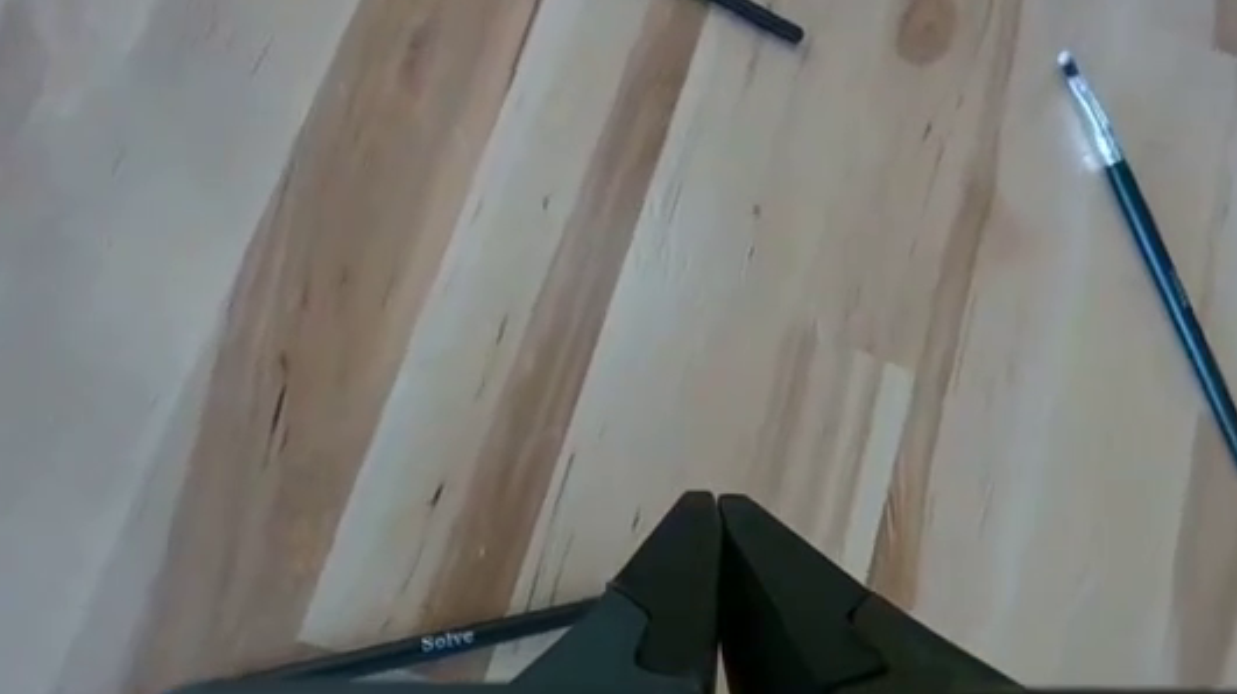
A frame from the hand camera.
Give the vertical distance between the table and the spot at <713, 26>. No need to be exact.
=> 0 mm
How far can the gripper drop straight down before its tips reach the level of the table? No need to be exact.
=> 82 mm
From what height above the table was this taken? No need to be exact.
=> 190 mm
